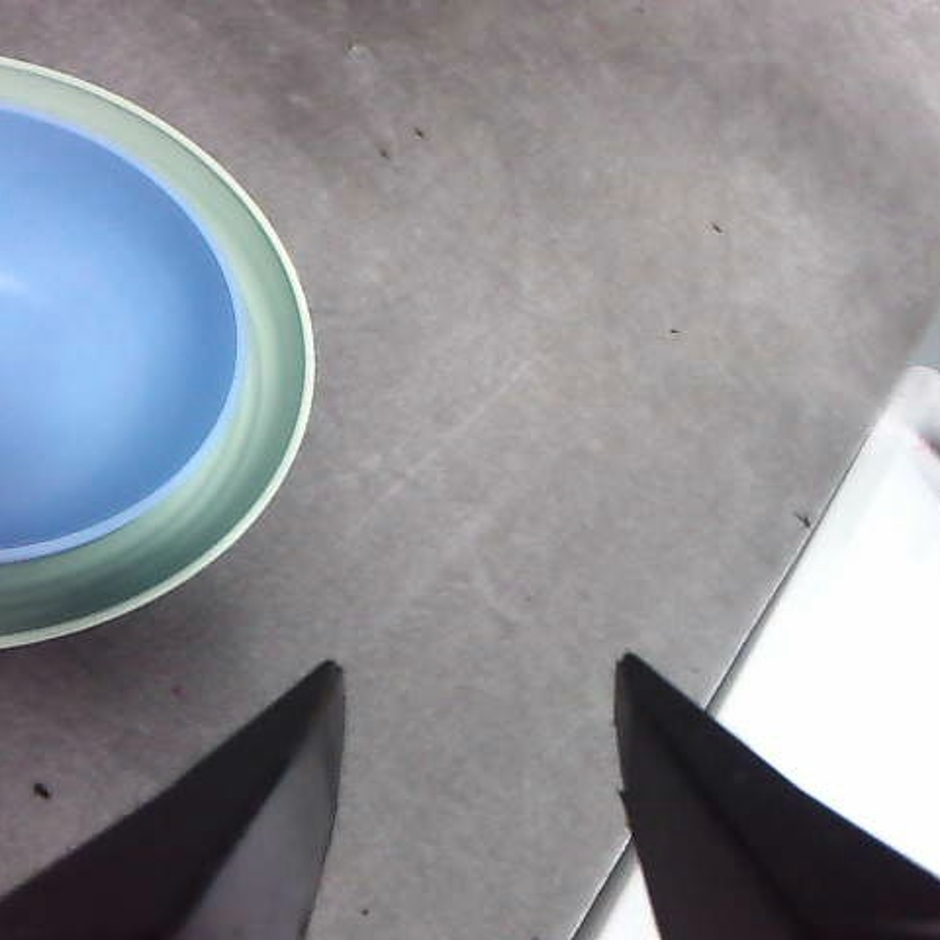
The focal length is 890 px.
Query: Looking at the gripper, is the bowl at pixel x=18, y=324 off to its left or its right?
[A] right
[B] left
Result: [B] left
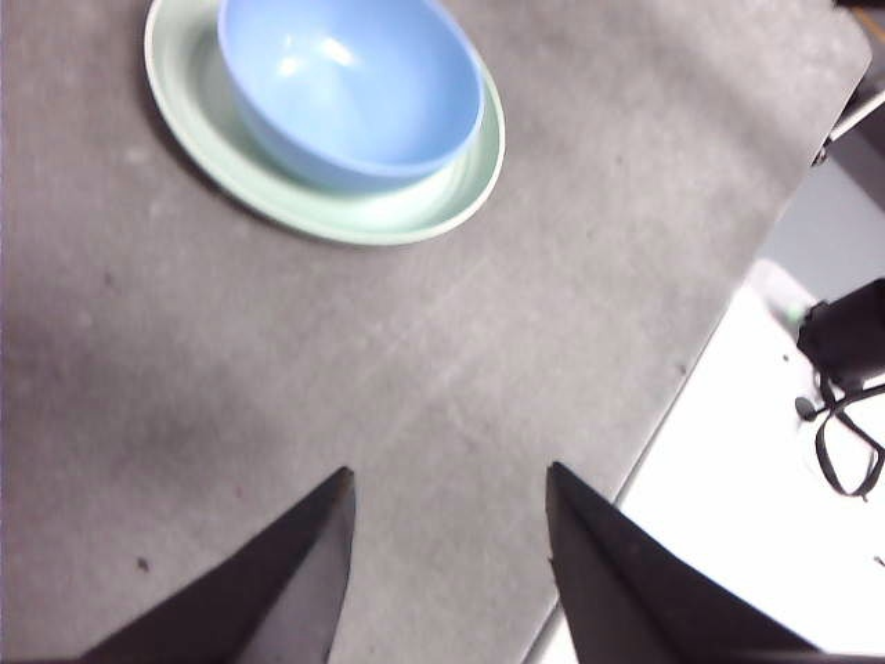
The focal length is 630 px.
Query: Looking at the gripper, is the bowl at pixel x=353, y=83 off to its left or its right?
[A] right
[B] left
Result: [B] left
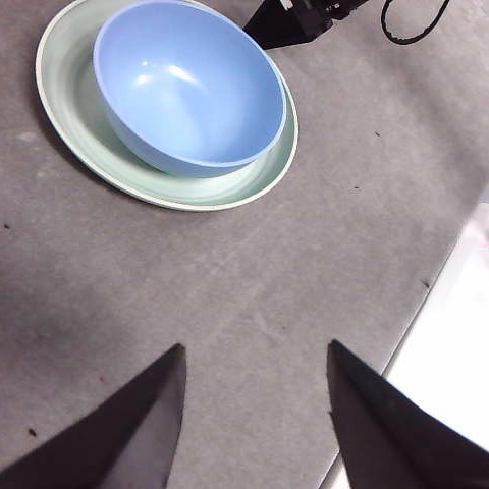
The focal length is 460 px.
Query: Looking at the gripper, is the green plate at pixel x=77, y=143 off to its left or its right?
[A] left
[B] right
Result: [A] left
